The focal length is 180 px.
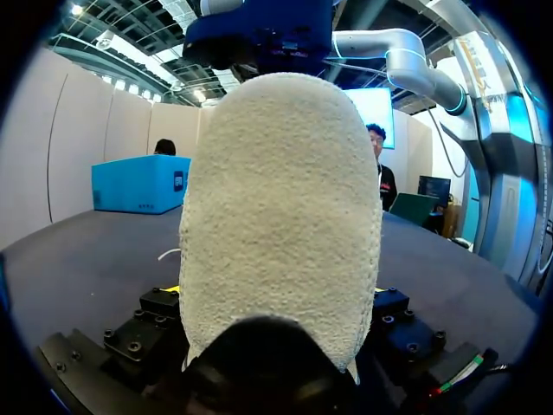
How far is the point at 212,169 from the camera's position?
0.050 metres

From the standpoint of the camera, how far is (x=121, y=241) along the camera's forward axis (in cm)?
20.5

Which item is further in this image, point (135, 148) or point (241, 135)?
point (135, 148)

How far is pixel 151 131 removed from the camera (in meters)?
1.923

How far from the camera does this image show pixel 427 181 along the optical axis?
74.44 inches

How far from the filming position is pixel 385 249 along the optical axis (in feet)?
0.788

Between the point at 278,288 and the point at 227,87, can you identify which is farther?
the point at 227,87

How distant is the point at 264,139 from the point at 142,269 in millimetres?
195

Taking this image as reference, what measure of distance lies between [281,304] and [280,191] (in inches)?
1.16

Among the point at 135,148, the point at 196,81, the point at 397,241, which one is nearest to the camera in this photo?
the point at 397,241

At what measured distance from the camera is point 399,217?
44.6cm

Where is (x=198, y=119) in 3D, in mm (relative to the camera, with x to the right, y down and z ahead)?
(-1217, -1377, 2455)

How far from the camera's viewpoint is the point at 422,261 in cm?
19.0

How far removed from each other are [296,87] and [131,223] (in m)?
0.393

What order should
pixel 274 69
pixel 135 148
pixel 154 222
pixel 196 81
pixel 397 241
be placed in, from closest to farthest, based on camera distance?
pixel 274 69
pixel 397 241
pixel 154 222
pixel 135 148
pixel 196 81

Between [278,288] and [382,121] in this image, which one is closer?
[278,288]

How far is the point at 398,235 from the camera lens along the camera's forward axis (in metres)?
0.300

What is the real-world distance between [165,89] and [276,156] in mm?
6209

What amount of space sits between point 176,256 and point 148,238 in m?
0.088

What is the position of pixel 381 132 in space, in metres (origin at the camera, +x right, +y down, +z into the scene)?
(0.788, -0.564, 1.135)

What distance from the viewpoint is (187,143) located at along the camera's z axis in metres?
2.435

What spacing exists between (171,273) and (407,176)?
9.100ft

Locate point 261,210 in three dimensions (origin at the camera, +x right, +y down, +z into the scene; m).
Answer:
(-0.004, 0.001, 0.046)
